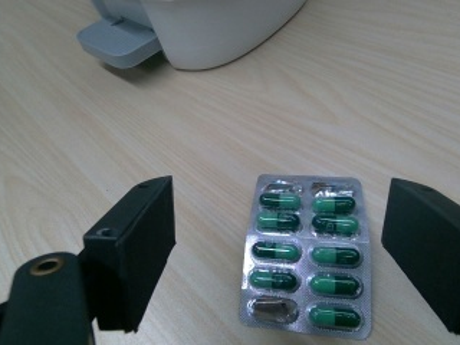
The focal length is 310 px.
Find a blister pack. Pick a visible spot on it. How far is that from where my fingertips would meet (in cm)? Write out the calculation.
Where the fingertips would meet: at (272, 190), depth ≈ 11.2 cm
Blister pack: at (306, 268), depth ≈ 13.7 cm
Ahead = object depth - fingertip depth = 13.7 - 11.2 = 2.5 cm
Right of the fingertips ≈ 1.7 cm
Down from the fingertips ≈ 3.6 cm
Straight-line distance = √(ahead² + right² + down²) = √(2.5² + 1.7² + 3.6²) = 4.7 cm
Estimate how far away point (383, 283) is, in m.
0.138
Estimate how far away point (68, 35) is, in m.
0.304
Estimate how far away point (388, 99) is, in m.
0.201
